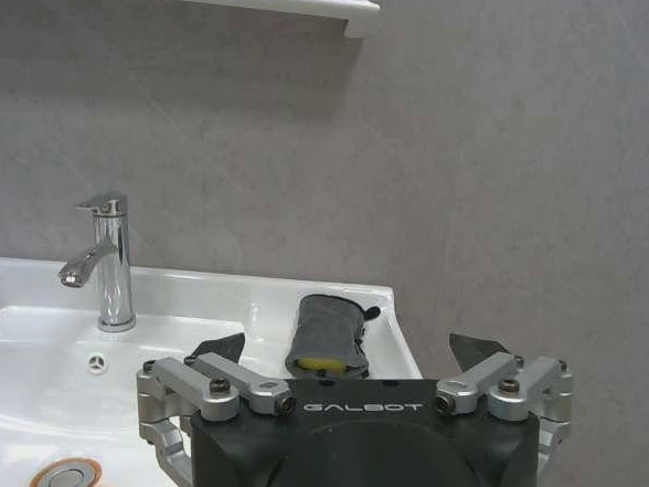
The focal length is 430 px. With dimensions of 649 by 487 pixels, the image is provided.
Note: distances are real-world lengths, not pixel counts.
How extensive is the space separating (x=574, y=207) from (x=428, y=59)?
331 mm

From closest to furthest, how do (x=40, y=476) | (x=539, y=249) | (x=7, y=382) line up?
(x=40, y=476) < (x=7, y=382) < (x=539, y=249)

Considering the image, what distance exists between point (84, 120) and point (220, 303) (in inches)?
12.96

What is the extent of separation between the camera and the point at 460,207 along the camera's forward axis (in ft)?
2.22

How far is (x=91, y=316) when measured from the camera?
0.64 meters

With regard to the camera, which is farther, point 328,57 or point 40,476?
point 328,57

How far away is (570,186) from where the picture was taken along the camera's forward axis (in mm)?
674

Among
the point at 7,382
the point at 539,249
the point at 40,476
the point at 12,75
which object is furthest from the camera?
the point at 539,249

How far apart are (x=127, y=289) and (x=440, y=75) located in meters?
0.55

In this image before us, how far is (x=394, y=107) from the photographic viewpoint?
2.084 feet

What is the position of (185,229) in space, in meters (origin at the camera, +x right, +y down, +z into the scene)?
(-0.212, -0.022, 0.663)

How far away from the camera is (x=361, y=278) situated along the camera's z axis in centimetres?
69.7

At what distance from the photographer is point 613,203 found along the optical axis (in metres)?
0.68

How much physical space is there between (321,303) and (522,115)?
0.41 m

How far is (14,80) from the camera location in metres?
0.60

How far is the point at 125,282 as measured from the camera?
1.966ft

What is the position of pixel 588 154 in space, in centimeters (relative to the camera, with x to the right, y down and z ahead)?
(41.2, -14.0, 66.3)

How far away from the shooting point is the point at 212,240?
669 mm

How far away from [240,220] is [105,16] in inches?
13.17

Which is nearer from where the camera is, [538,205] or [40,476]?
[40,476]

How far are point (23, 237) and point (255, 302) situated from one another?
1.206 ft

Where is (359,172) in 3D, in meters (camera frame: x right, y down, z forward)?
(0.053, -0.107, 0.656)

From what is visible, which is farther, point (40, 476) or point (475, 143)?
point (475, 143)
